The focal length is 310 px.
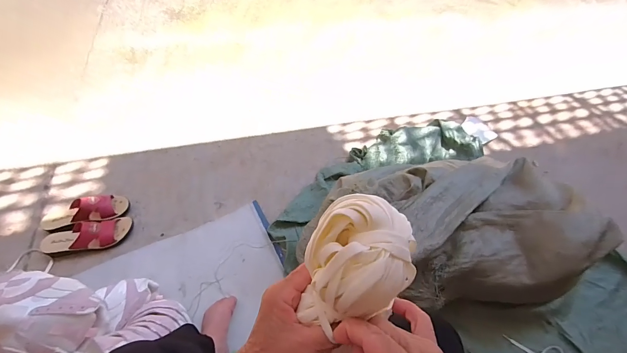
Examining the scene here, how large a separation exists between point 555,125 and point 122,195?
1841mm

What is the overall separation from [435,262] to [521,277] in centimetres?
18.0

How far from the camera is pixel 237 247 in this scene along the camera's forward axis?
91.4 centimetres

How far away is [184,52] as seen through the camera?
1.551 m

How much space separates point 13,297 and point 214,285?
41.4 cm

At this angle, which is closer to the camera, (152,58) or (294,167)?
(294,167)

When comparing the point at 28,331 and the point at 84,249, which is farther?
the point at 84,249

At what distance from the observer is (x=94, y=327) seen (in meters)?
0.610

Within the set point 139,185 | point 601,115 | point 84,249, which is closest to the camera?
point 84,249

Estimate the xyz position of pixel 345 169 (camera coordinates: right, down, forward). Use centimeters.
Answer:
(11.8, -2.4, 112.7)

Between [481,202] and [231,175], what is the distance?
2.538ft

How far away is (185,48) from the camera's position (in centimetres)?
157.4

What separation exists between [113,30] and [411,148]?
1636 millimetres

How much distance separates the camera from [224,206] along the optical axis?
1.007 metres

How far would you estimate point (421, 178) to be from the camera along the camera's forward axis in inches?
34.83

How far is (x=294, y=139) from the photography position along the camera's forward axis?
1.202 m

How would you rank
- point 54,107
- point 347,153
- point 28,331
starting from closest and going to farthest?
point 28,331 → point 347,153 → point 54,107

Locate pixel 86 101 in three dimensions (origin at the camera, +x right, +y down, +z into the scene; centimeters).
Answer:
(-105.1, -34.5, 141.3)

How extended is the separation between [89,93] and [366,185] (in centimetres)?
138.8

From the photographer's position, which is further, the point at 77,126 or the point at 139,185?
the point at 77,126

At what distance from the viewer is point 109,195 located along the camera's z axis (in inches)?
37.50

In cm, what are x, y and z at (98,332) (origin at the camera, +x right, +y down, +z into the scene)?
(-43.5, 31.4, 61.7)

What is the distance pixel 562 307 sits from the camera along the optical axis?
0.864m
